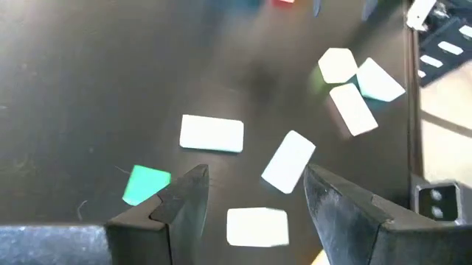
Q1. If the image's left-right axis were kept as is, which side of the green block at (146, 184) would the whitish block at (257, 227) be on: left or right?
A1. right

Q2. Would a person facing the camera see the green block at (146, 184) to the right of the whitish block at (257, 227)?
A2. yes

